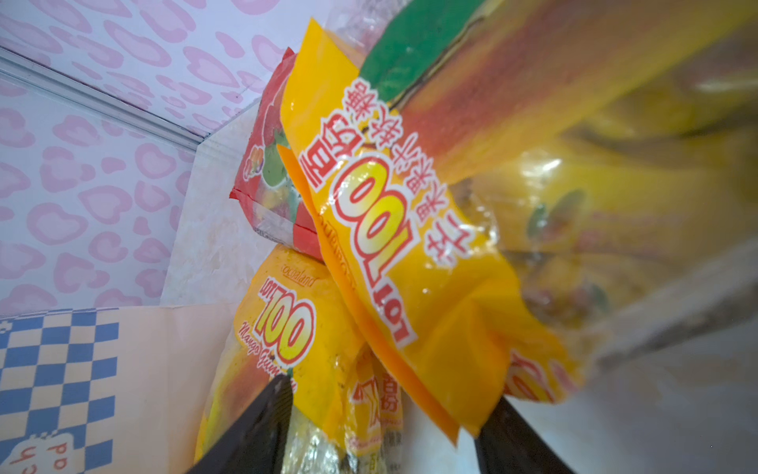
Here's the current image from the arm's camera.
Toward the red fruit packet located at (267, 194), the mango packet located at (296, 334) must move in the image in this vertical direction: up.
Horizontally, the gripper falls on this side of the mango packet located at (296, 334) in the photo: right
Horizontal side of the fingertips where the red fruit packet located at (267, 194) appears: left
